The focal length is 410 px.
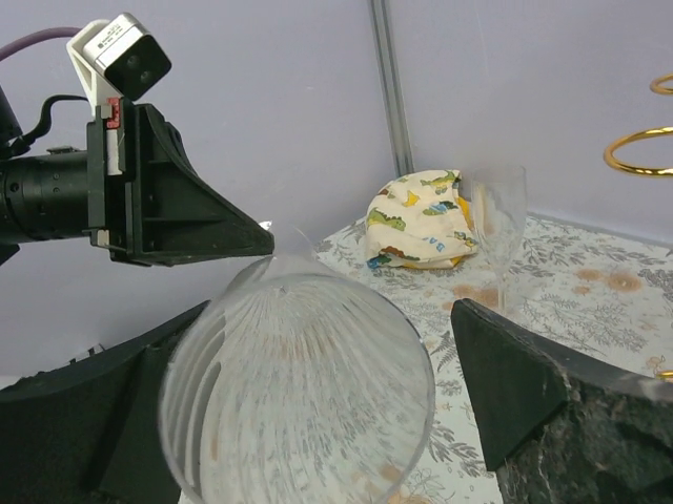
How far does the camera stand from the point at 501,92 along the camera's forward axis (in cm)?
70.5

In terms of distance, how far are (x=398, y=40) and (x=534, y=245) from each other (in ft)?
1.601

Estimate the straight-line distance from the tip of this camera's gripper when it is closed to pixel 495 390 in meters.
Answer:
0.061

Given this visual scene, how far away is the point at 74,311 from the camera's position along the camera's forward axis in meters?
0.654

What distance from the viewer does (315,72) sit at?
78.1 cm

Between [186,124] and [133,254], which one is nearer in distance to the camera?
[133,254]

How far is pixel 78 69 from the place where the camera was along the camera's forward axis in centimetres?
25.7

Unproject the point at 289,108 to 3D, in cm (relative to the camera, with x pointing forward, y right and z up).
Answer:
(77.0, -9.5, 27.8)

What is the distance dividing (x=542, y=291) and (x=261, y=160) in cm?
52.3

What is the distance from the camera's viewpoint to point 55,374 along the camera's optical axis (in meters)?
0.083

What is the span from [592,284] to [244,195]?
0.584 metres

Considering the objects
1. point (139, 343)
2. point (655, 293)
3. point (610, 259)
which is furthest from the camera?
point (610, 259)

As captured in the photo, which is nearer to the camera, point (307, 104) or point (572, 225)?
point (572, 225)

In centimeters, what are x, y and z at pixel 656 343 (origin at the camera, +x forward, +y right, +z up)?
(45.0, 35.0, -9.7)

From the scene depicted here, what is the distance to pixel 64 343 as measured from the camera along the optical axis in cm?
66.1

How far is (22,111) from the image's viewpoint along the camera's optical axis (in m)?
0.547

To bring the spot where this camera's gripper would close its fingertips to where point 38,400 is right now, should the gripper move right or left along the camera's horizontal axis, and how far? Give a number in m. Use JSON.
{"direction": "left", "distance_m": 0.045}

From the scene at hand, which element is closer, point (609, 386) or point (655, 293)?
point (609, 386)

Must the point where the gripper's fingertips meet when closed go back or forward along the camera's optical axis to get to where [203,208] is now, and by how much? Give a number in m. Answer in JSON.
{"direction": "forward", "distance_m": 0.114}

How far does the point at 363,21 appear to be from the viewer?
806mm

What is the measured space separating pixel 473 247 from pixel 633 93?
29.7 cm

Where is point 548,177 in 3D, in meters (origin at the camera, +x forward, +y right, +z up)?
(0.714, 0.363, 0.138)

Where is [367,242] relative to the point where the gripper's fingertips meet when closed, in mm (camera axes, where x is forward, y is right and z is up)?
(547, 47, 43)

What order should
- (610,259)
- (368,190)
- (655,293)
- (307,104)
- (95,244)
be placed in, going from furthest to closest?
(368,190) → (307,104) → (610,259) → (655,293) → (95,244)

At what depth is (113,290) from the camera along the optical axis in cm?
68.0

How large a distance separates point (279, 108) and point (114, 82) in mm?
521

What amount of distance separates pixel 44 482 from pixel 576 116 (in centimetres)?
73.9
